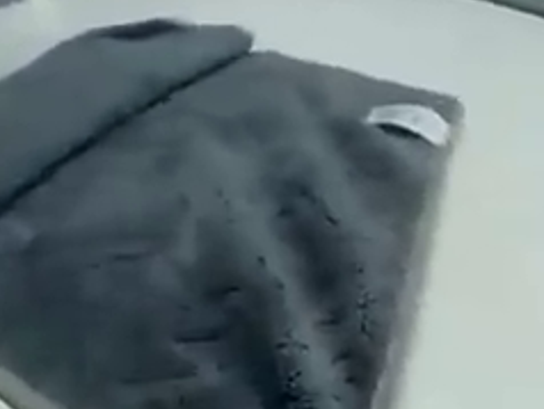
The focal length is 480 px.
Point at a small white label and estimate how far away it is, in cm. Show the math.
Pixel: (412, 122)
Edges: (374, 107), (448, 131)
Apparent span = √((448 - 374)² + (131 - 107)²) = 78 px
True span ≈ 5.0 cm
Distance = focal length × true span / apparent span = 480 × 5.0 / 78 = 30.8 cm
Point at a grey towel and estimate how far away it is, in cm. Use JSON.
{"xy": [174, 245], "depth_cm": 18.3}
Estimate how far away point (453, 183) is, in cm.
24.8
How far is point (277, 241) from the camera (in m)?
0.189
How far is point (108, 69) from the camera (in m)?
0.303
